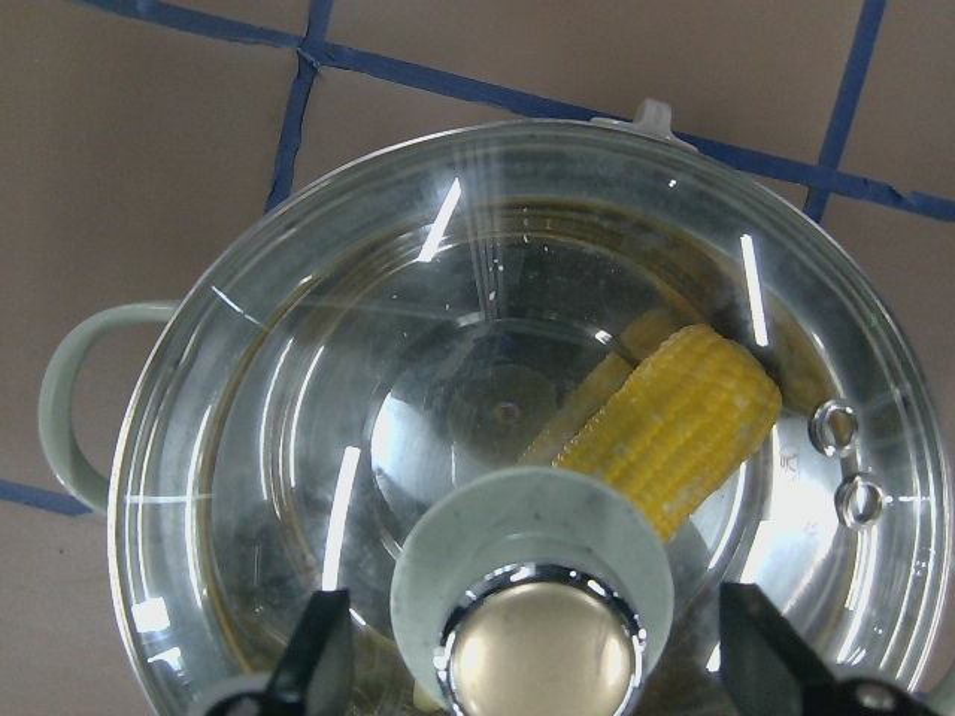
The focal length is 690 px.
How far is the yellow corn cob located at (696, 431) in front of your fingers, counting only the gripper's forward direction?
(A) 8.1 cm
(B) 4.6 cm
A
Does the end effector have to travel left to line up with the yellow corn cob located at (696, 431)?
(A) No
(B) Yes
A
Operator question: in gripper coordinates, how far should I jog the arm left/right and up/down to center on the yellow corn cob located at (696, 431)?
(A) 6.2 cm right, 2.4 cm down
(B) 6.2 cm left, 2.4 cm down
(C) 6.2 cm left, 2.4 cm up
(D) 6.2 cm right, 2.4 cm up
D
